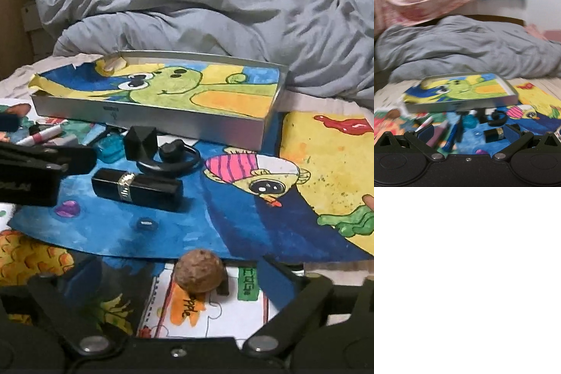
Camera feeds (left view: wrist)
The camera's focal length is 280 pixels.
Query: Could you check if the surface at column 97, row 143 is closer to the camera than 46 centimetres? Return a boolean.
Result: true
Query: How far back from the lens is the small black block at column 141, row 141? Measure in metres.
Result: 0.28 metres
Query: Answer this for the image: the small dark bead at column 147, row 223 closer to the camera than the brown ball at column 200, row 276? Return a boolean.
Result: false
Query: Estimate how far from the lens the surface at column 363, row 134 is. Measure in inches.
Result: 12 inches
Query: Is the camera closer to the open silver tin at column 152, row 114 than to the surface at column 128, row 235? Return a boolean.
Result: false
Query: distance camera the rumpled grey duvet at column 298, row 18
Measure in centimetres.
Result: 42 centimetres
